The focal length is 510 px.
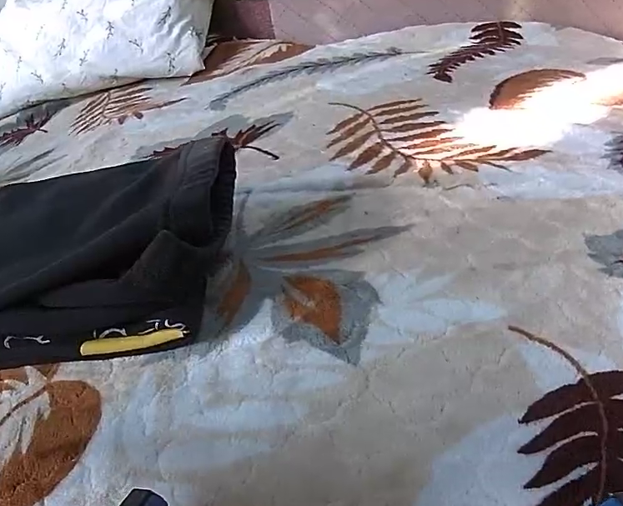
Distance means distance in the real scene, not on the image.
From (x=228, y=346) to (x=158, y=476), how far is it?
0.071 meters

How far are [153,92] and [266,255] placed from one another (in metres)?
0.411

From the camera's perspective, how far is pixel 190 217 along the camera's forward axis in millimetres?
228

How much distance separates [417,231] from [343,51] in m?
0.404

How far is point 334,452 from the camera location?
179 millimetres

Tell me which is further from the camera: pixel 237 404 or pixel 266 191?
pixel 266 191

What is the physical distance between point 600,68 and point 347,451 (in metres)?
0.495

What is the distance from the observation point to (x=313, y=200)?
1.065 ft

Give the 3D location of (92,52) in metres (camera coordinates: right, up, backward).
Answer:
(-0.291, 0.271, -0.599)

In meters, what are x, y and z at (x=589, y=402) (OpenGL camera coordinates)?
(0.106, -0.055, -0.170)

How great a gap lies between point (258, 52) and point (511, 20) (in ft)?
1.075

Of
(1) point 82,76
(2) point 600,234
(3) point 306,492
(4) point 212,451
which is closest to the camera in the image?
(3) point 306,492

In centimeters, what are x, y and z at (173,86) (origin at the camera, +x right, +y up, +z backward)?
(-17.5, 21.3, -60.9)

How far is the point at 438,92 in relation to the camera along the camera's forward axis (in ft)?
1.454

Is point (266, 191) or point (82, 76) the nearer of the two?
point (266, 191)

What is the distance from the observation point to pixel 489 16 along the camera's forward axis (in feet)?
1.950

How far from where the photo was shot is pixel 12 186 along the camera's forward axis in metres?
0.328

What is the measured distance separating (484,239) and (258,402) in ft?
0.487

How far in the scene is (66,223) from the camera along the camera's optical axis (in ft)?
0.905

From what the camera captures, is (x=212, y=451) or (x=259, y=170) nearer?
(x=212, y=451)

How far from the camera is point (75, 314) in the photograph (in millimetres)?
233

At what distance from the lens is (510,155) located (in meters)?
0.339

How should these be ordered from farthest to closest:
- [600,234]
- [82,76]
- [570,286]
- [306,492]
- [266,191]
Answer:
[82,76] → [266,191] → [600,234] → [570,286] → [306,492]
